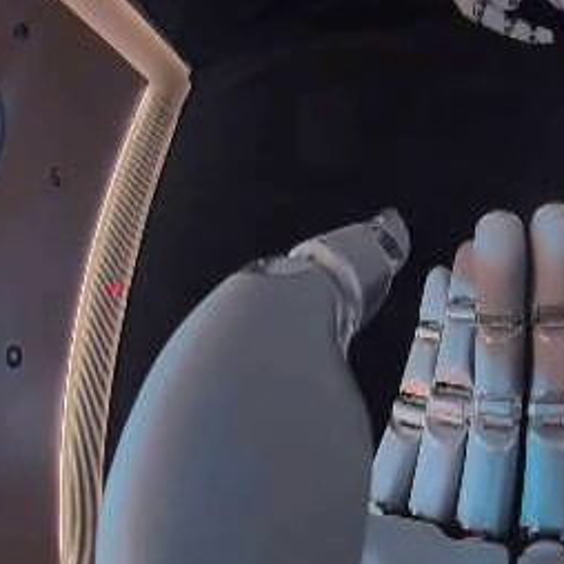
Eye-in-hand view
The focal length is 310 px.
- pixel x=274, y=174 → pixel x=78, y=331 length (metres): 0.93
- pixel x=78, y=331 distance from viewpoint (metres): 1.11
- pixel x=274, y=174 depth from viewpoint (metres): 0.93
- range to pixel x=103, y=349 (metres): 1.16
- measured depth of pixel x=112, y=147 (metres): 1.37
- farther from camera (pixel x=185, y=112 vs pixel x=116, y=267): pixel x=185, y=112
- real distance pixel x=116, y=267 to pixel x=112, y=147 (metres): 0.50
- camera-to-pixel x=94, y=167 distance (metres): 1.30
